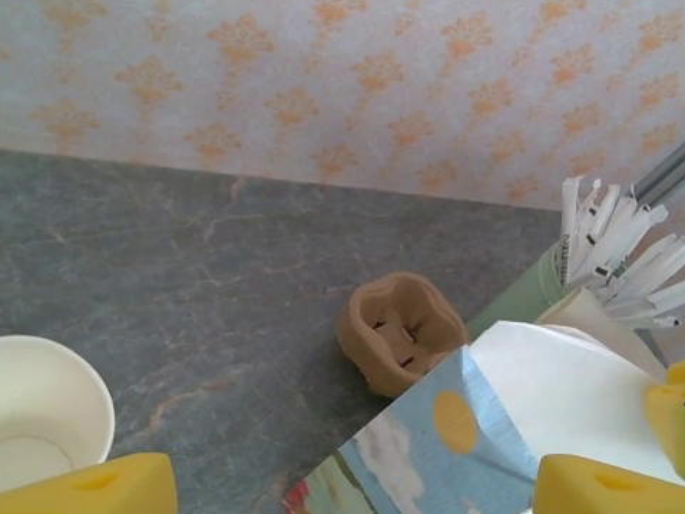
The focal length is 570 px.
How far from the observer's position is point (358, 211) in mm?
684

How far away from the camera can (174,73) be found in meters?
0.531

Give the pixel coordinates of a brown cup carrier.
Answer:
(397, 335)

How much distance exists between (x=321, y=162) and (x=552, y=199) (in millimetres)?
370

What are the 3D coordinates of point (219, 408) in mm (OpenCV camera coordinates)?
(-103, 128, 473)

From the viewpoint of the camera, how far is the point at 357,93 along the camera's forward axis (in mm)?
595

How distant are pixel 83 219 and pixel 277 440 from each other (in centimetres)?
27.4

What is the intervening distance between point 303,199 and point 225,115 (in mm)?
132

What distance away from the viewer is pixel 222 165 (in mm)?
634

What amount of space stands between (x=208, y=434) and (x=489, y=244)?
0.446 metres

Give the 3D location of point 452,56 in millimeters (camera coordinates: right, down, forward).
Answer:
(113, -206, 582)

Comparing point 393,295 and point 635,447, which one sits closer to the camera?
point 635,447

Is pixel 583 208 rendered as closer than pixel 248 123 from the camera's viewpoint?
Yes

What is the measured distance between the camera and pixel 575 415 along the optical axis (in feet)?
0.806

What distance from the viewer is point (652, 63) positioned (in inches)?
25.37

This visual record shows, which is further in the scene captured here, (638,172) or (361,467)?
(638,172)

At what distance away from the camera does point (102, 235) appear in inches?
20.79

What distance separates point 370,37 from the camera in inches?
21.39
